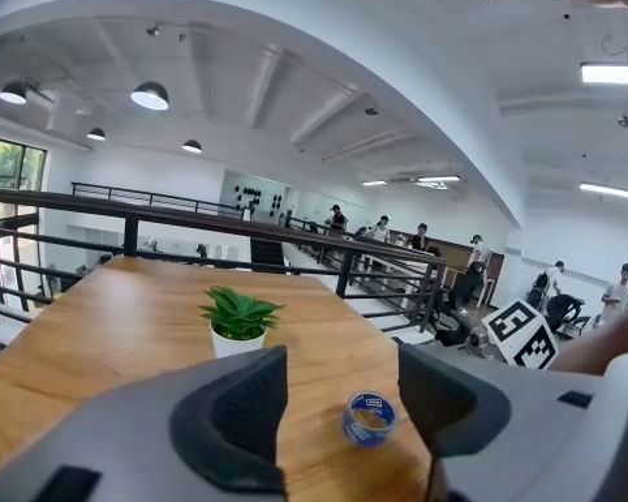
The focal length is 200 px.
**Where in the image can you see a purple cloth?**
Not in view.

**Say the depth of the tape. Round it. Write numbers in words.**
Twenty-eight centimetres.

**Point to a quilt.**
Not in this picture.

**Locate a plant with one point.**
(240,318)

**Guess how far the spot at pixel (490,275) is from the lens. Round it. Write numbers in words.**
Three hundred sixty-four centimetres.

